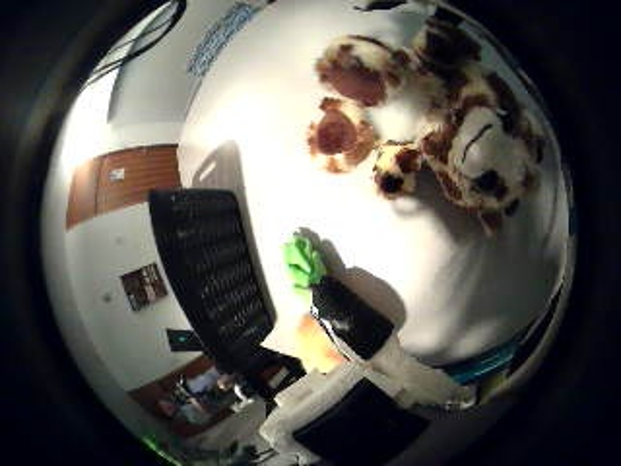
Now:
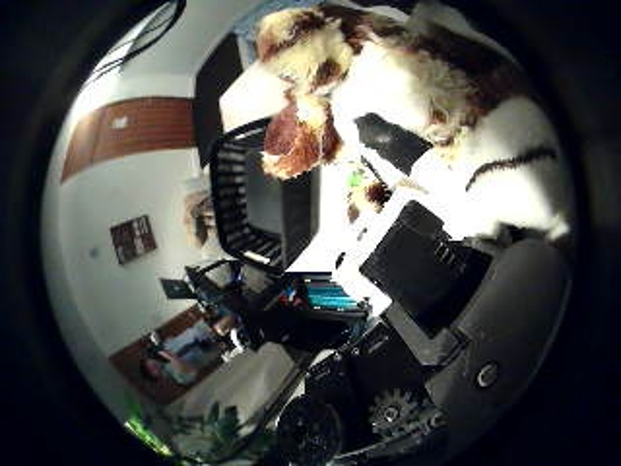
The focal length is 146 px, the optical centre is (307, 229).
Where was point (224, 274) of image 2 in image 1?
hidden
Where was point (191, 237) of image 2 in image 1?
hidden
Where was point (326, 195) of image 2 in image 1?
[271, 272]
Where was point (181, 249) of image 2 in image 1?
hidden
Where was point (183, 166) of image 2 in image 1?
hidden
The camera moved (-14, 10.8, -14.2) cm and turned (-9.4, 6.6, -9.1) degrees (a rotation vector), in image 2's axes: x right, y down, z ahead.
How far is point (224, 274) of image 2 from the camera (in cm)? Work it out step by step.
Same point in image 1: hidden, so can't triangulate
Depth ~ 230.3 cm
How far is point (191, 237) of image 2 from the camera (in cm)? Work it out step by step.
Same point in image 1: hidden, so can't triangulate
Depth ~ 84.7 cm
